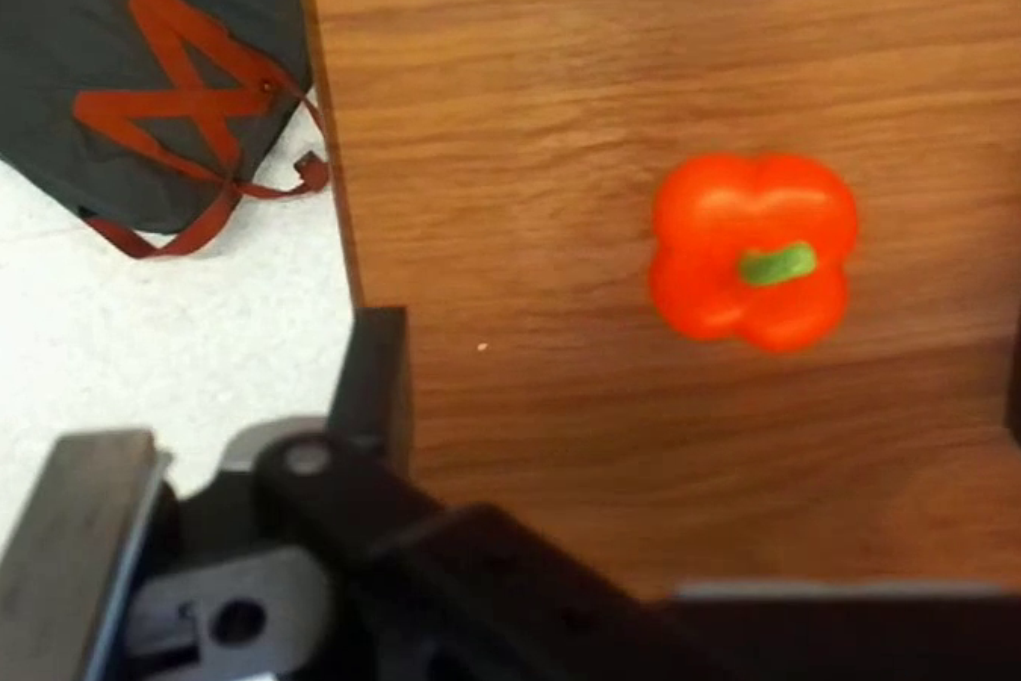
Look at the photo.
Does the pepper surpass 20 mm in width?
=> yes
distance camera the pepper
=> 253 mm
